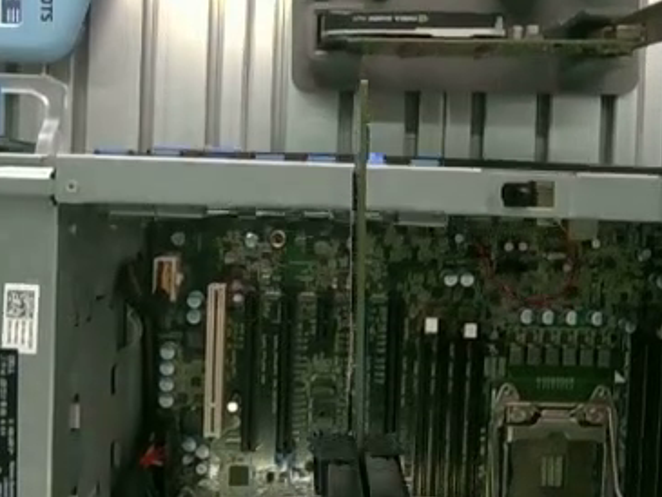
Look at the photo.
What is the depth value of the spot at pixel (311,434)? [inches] Roughly 16.3 in.
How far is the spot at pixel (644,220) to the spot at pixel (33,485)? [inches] About 9.7 in, straight-line.
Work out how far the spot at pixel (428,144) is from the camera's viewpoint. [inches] Roughly 16.9 in.
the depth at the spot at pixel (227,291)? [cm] 40.6 cm or so.
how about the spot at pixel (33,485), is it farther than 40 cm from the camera No
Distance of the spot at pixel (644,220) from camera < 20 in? Yes
